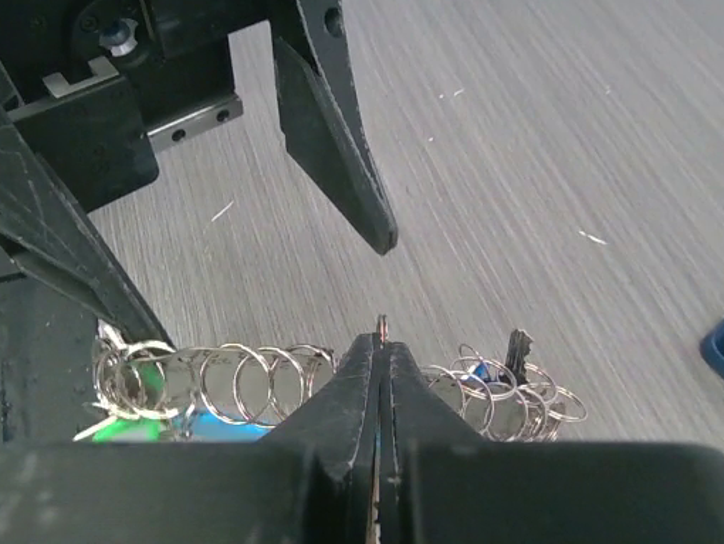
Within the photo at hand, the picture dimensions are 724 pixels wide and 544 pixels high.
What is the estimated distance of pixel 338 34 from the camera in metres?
0.190

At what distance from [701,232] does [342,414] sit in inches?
17.52

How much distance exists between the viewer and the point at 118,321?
16.7 cm

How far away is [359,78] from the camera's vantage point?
520 millimetres

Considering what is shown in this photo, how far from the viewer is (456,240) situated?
1.405ft

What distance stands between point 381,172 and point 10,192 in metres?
0.336

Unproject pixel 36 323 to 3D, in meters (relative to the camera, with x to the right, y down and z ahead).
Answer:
(-0.223, 0.035, 0.389)

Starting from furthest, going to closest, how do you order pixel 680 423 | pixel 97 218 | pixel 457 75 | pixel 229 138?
pixel 457 75 > pixel 229 138 > pixel 97 218 > pixel 680 423

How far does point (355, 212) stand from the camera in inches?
8.33

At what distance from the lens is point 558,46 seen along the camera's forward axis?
0.550 meters

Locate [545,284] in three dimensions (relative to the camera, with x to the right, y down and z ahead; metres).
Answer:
(0.138, 0.010, 0.409)

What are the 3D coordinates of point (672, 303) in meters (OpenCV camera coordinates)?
(0.232, 0.023, 0.402)

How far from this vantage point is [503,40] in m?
0.552

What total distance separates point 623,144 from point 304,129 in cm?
37.7

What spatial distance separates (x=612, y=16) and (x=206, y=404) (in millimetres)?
605

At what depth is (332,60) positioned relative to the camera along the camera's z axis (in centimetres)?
18.8

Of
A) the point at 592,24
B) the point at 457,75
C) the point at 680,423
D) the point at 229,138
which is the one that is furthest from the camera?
the point at 592,24

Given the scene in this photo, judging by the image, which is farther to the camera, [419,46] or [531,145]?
[419,46]

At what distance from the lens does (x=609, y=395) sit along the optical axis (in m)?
0.365

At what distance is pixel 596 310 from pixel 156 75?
0.329 meters

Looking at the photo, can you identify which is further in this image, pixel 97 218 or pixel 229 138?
pixel 229 138

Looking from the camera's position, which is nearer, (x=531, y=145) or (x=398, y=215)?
(x=398, y=215)

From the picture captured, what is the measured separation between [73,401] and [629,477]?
39.3cm
